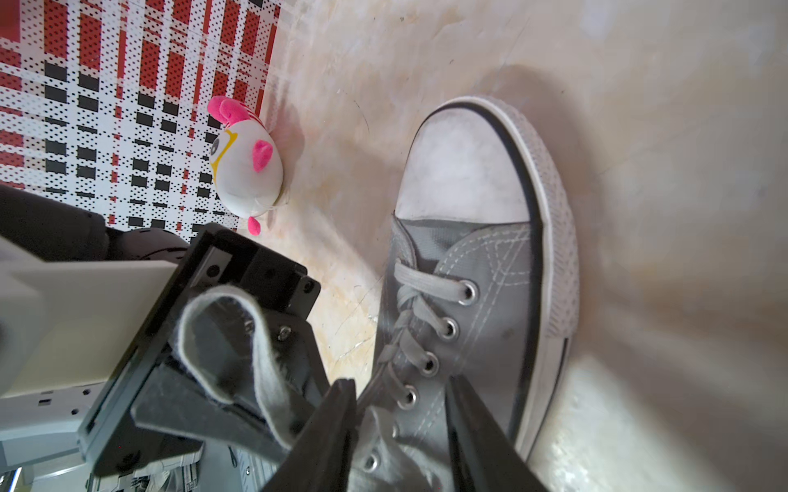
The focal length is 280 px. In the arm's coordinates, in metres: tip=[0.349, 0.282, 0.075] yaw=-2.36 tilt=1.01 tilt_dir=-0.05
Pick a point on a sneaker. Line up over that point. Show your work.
Sneaker: pixel (480, 301)
Going straight down, the gripper lands at: (437, 387)
Error right in the picture ≈ 0.018 m
Error up in the picture ≈ 0.031 m
Picture right, in the arm's axes = (cos(yaw), sin(yaw)) = (cos(-2.36), sin(-2.36)) = (-0.710, -0.704)
Picture up, in the arm's axes = (-sin(yaw), cos(yaw)) = (0.704, -0.710)
Move = error right × picture right + error up × picture up = 0.018 × (-0.710, -0.704) + 0.031 × (0.704, -0.710) = (0.009, -0.035) m
New position = tip + move = (0.349, 0.282) + (0.009, -0.035) = (0.358, 0.247) m
Distance to move = √(0.009² + (-0.035)²) = 0.036 m
Lined up already (within 0.02 m)? 0.036 ≥ 0.02, so no
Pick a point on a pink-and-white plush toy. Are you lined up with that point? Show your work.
Pink-and-white plush toy: pixel (244, 156)
Going straight down, the gripper lands at: (437, 387)
Error right in the picture ≈ -0.283 m
Error up in the picture ≈ 0.199 m
Picture right, in the arm's axes = (cos(yaw), sin(yaw)) = (cos(-2.36), sin(-2.36)) = (-0.710, -0.704)
Picture up, in the arm's axes = (-sin(yaw), cos(yaw)) = (0.704, -0.710)
Move = error right × picture right + error up × picture up = -0.283 × (-0.710, -0.704) + 0.199 × (0.704, -0.710) = (0.341, 0.058) m
New position = tip + move = (0.349, 0.282) + (0.341, 0.058) = (0.690, 0.340) m
Distance to move = √(0.341² + 0.058²) = 0.346 m
Lined up (within 0.02 m)? 0.346 ≥ 0.02, so no
